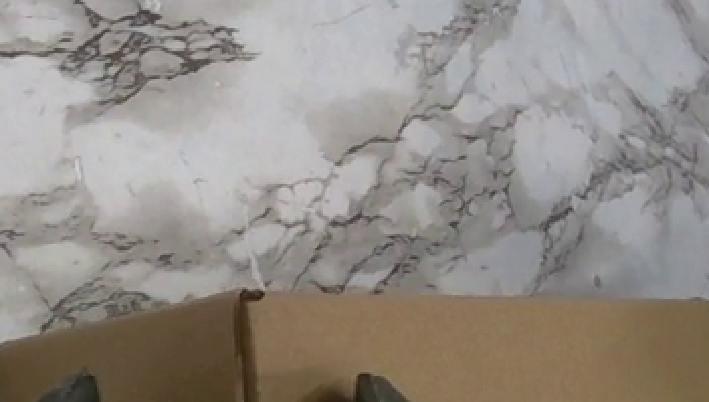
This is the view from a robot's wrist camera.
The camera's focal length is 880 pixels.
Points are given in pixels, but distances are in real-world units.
distance point (273, 196) to point (170, 13): 6.3 cm.
distance from point (580, 265) to point (342, 21): 16.2 cm.
d_depth(point (590, 110), point (342, 21)): 11.9 cm.
point (273, 196)/point (87, 61) farther from lens: Point (273, 196).
farther object (point (580, 265) | point (162, 1)): Point (580, 265).
